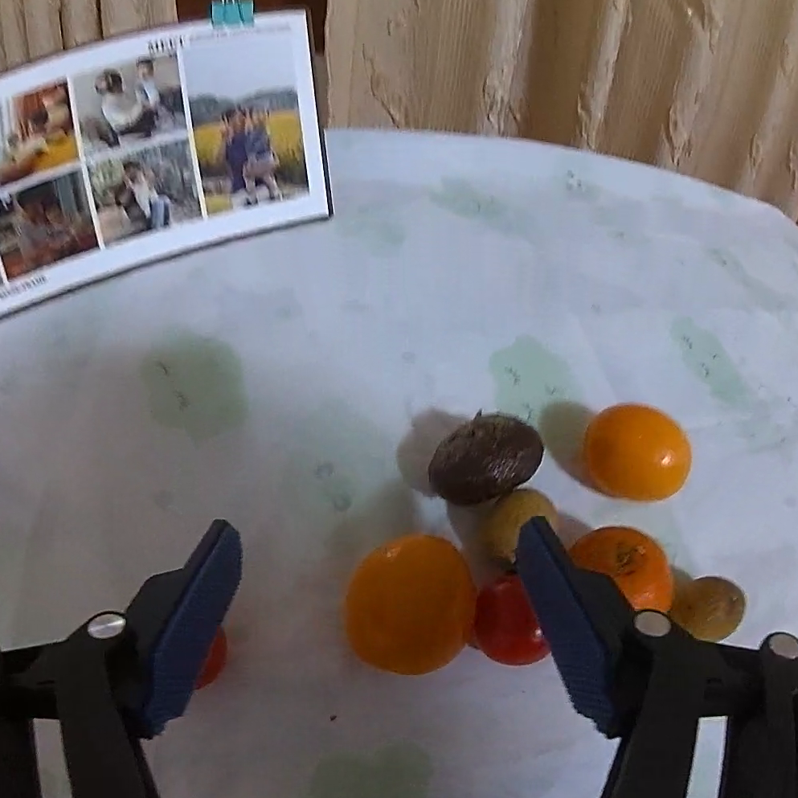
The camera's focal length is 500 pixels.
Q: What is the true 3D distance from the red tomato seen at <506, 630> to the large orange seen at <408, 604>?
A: 3.0 centimeters.
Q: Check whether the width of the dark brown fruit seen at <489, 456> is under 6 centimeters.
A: Yep.
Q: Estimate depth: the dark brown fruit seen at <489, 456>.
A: 15.3 centimeters.
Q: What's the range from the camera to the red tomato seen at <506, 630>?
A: 12.3 centimeters.
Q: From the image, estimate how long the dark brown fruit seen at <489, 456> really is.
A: 3.9 centimeters.
